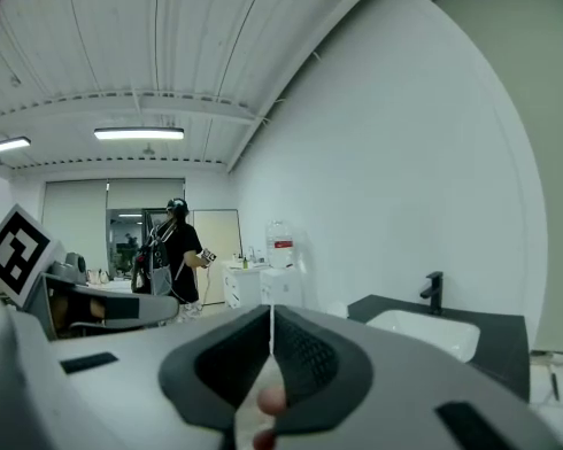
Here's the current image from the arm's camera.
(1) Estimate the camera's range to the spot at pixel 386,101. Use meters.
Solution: Maybe 0.776 meters.
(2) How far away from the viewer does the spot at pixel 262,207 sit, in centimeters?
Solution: Its depth is about 229.9 centimeters.
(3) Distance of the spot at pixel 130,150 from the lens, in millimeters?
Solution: About 2351 millimeters.
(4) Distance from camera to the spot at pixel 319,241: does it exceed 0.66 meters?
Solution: yes
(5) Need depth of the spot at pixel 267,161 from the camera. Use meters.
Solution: That's 2.135 meters.
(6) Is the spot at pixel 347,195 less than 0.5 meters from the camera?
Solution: no
